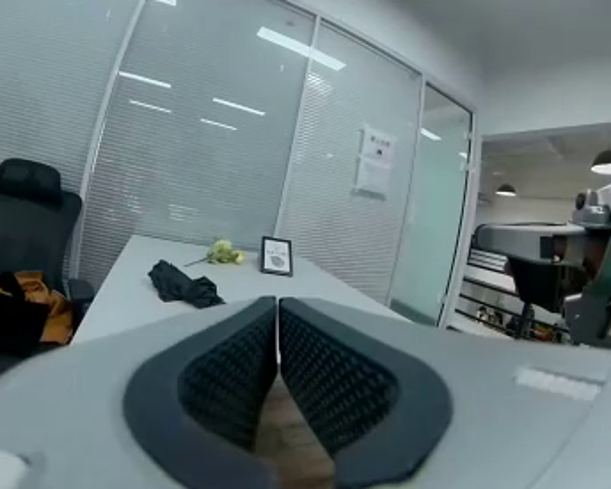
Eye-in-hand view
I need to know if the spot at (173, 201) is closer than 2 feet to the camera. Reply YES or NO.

NO

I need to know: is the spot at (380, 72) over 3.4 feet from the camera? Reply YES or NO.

YES

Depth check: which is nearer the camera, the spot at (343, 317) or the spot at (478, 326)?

spot at (343, 317)

